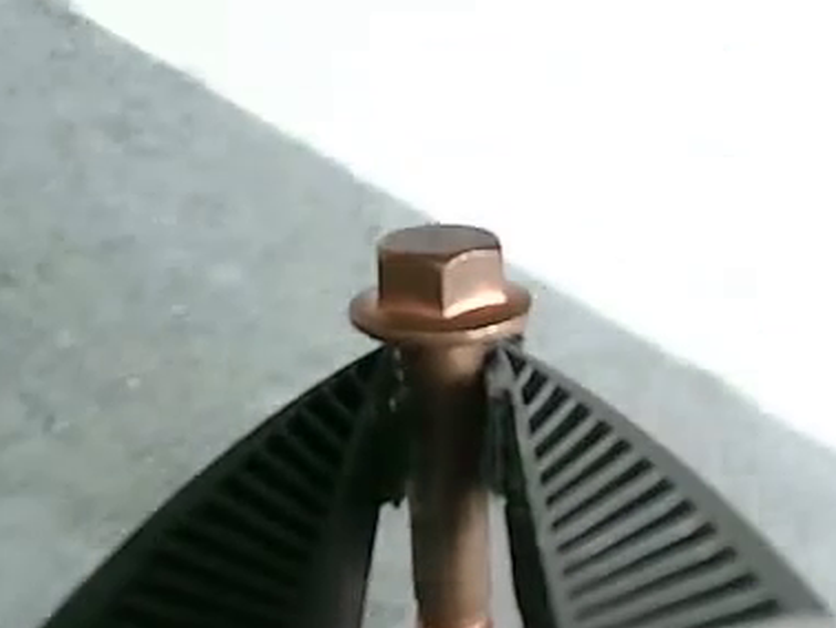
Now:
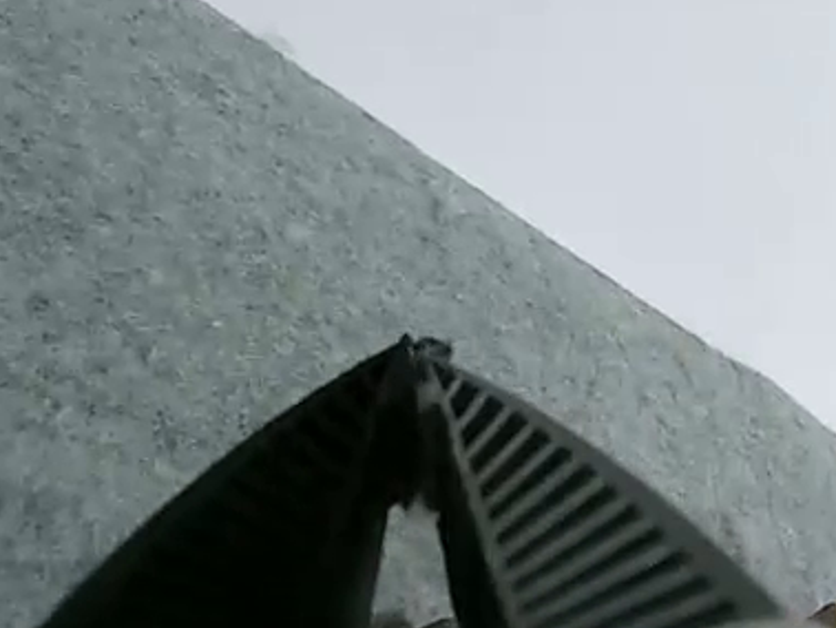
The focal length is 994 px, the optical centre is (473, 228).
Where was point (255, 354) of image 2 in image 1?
[175, 412]
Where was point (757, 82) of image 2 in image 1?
[692, 88]
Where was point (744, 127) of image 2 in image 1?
[682, 132]
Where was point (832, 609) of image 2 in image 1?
hidden
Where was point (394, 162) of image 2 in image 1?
[327, 189]
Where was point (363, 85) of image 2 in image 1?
[291, 111]
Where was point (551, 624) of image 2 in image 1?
on the gripper
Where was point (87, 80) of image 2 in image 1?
out of view
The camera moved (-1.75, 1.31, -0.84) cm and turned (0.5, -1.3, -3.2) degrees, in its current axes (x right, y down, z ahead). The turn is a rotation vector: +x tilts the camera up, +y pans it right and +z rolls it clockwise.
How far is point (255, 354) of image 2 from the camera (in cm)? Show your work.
Same point in image 1: (175, 412)
Lens distortion: small
With the camera's turn undone = (175, 412) rotated by (-0.5, 1.3, 3.2) degrees = (189, 404)
Parallax in x = 189 - 255 = -66 px
Pixels from centre = 189 - 473 = -284 px
Depth = (focal length * move right - pixels from centre * move ahead) / parallax = (994 * (-1.75) - (-284) * (-0.84)) / (-66) = (-1739.5 - 238.56) / (-66) = -1978.06 / (-66) = 30.0 cm
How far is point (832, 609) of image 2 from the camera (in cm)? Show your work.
Same point in image 1: hidden, so can't triangulate
Estimated depth ≈ 35.0 cm
